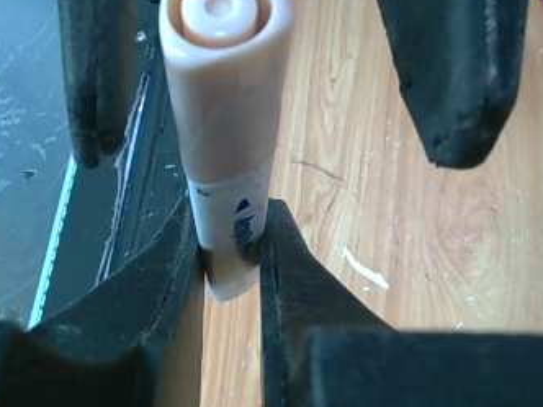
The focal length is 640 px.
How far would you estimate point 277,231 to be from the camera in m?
0.121

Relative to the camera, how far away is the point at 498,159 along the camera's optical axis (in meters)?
0.319

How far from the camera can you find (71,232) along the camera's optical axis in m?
0.458

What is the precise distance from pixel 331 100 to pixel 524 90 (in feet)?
0.362

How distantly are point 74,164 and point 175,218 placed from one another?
1.224 ft

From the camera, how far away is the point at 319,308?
8.7 cm

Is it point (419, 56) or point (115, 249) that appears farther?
point (115, 249)

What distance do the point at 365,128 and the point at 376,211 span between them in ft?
0.166

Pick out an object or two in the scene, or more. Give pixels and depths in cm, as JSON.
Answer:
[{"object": "pink pen cap", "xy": [223, 40], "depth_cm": 5.2}]

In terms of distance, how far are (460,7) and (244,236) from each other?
0.060 m

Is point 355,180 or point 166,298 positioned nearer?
point 166,298

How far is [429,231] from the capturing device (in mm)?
326

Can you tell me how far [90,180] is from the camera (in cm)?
46.4

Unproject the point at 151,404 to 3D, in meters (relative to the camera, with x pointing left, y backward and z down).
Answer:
(0.013, -0.071, 0.021)

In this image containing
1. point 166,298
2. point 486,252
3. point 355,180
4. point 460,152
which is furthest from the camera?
point 355,180

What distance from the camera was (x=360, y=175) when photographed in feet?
1.167

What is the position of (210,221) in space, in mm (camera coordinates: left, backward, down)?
(10, -105, 3)

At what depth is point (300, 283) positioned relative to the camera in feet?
0.316
